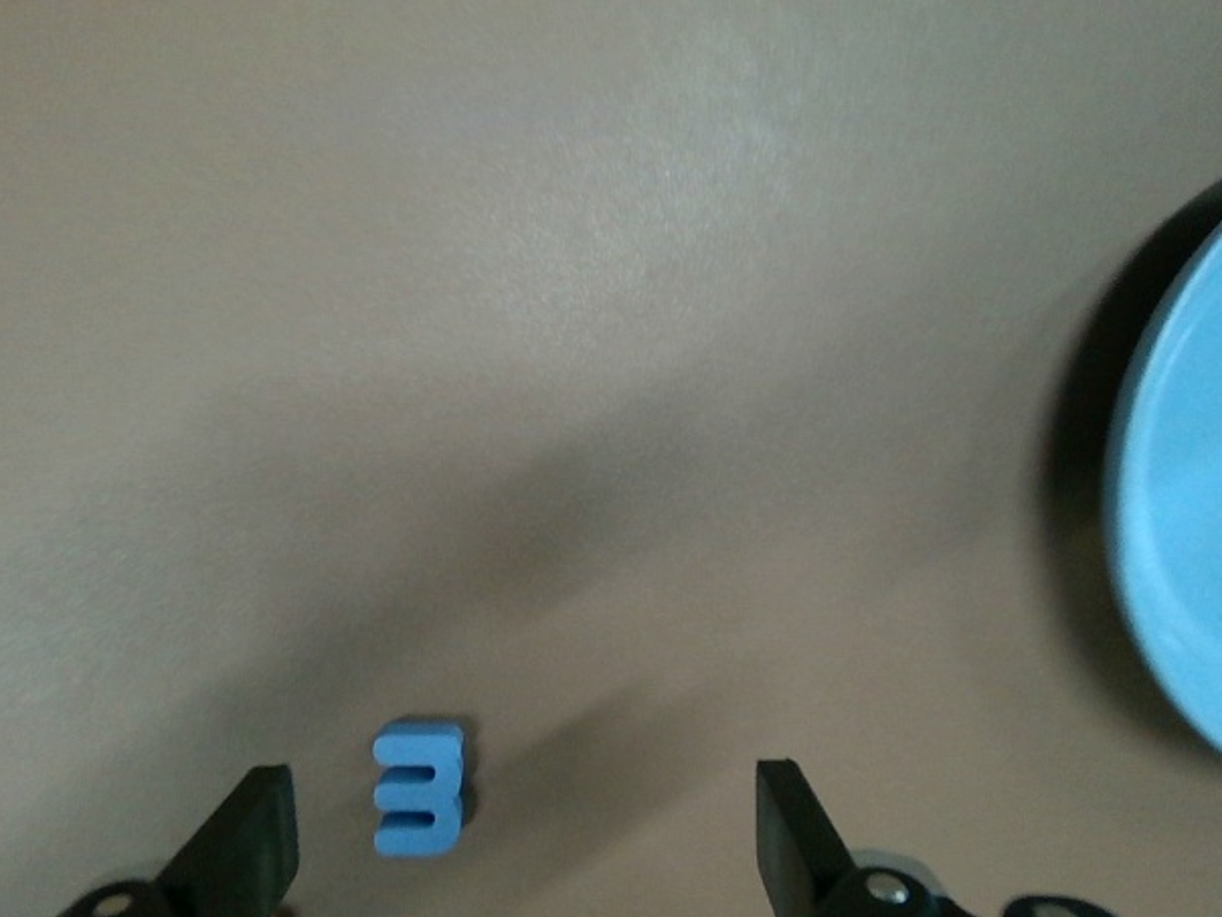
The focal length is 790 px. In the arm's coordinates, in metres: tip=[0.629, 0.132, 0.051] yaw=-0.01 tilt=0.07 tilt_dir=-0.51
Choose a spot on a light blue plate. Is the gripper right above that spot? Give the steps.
Light blue plate: pixel (1166, 444)
Spot straight below the gripper: (525, 671)
Error right in the image ≈ 0.183 m
Error up in the image ≈ 0.061 m
Image right, in the arm's axes = (cos(yaw), sin(yaw)) = (cos(-0.01), sin(-0.01)) = (1.000, -0.010)
Image up, in the arm's axes = (-sin(yaw), cos(yaw)) = (0.010, 1.000)
Move = error right * image right + error up * image up = 0.183 * (1.000, -0.010) + 0.061 * (0.010, 1.000) = (0.184, 0.059) m
New position = tip + move = (0.629, 0.132) + (0.184, 0.059) = (0.813, 0.191) m
Distance to move = sqrt(0.184^2 + 0.059^2) = 0.193 m
Lined up (within 0.02 m)? 0.193 >= 0.02, so no
